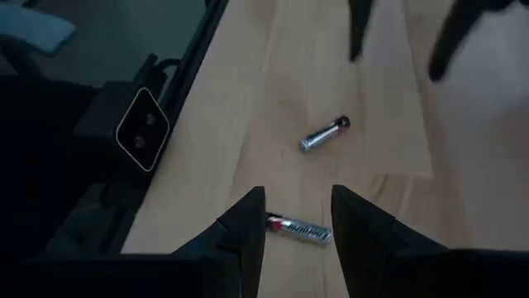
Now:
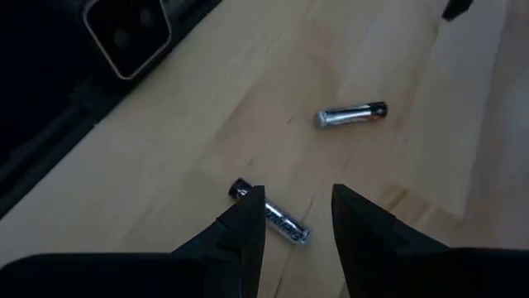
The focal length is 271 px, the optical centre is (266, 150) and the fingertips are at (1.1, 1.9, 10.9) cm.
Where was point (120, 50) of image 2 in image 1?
[140, 151]
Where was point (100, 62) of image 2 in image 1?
[128, 165]
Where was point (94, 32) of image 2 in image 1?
[123, 145]
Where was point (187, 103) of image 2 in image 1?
[200, 169]
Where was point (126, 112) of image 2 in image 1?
[156, 195]
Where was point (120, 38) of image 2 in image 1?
[138, 141]
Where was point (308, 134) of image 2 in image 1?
[299, 159]
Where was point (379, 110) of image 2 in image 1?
[343, 122]
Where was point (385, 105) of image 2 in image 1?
[346, 117]
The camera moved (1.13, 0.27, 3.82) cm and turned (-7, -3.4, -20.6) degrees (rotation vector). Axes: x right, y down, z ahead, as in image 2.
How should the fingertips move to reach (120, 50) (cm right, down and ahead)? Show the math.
In image 1: (140, 151)
Lens distortion: small
Without the rotation = (140, 151) rotated by (7, 3.4, 20.6) degrees = (170, 77)
Parallax in x = 170 - 120 = 50 px
Pixels from centre = 170 - 266 = -96 px
Depth = (focal length * move right - pixels from centre * move ahead) / parallax = (271 * 1.13 - (-96) * 3.82) / 50 = (306.23 - (-366.72)) / 50 = 672.95 / 50 = 13.5 cm
Right of the camera = (x - centre x) * depth / focal length = (120 - 266) * 13.5 / 271 = -7.3 cm
Down from the camera = (y - centre y) * depth / focal length = (50 - 150) * 13.5 / 271 = -5.0 cm
Offset = (right, down, depth) - fingertips = (-7.3, -5.0, 13.5) - (1.1, 1.9, 10.9) = (-8.4, -6.9, 2.6) cm
Between the fingers? no
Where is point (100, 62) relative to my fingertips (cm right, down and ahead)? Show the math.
In image 1: (128, 165)
Lens distortion: small
Without the rotation = (128, 165) rotated by (7, 3.4, 20.6) degrees = (155, 87)
Parallax in x = 155 - 100 = 55 px
Pixels from centre = 155 - 266 = -111 px
Depth = (focal length * move right - pixels from centre * move ahead) / parallax = (271 * 1.13 - (-111) * 3.82) / 55 = (306.23 - (-424.02)) / 55 = 730.25 / 55 = 13.3 cm
Right of the camera ~ -8.3 cm
Down from the camera ~ -4.4 cm
Offset = (right, down, depth) - fingertips = (-8.3, -4.4, 13.3) - (1.1, 1.9, 10.9) = (-9.4, -6.3, 2.4) cm
Between the fingers? no
